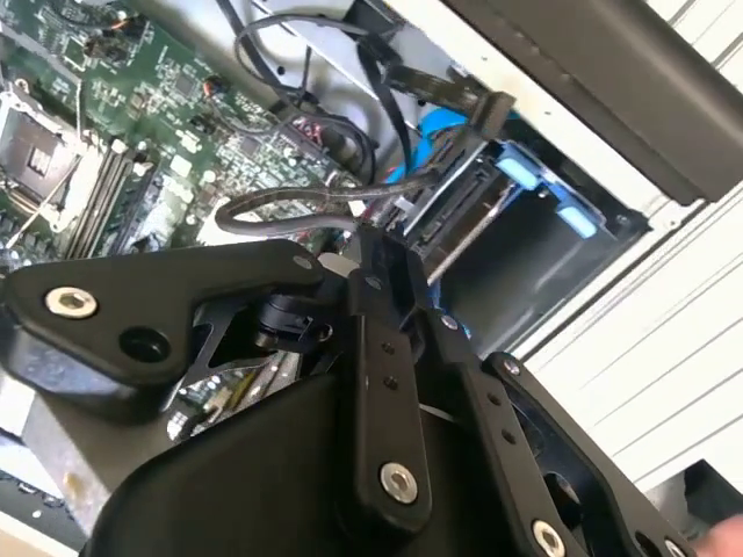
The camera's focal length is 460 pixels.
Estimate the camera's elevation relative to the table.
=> approx. 33.2 cm
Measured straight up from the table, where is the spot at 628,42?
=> approx. 16.0 cm
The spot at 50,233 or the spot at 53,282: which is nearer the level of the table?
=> the spot at 50,233
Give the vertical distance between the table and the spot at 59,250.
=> approx. 1.8 cm
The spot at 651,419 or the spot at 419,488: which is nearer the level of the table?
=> the spot at 651,419
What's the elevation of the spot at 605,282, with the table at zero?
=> approx. 16.3 cm
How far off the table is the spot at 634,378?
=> approx. 0.0 cm
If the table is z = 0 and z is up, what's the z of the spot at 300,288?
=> approx. 24.3 cm
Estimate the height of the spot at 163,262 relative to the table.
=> approx. 25.9 cm
